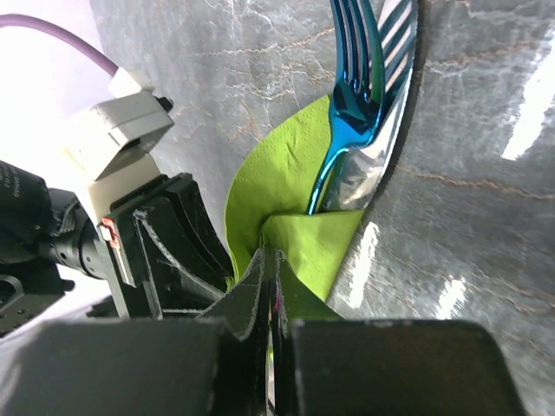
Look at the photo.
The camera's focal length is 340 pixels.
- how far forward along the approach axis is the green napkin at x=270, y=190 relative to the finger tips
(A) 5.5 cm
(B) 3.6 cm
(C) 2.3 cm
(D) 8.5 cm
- (B)
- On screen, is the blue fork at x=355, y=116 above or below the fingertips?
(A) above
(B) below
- (A)
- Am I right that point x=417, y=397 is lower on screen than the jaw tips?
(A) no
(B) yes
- (B)
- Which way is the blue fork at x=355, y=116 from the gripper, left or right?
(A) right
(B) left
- (A)
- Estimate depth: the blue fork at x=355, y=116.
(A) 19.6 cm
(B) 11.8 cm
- (B)
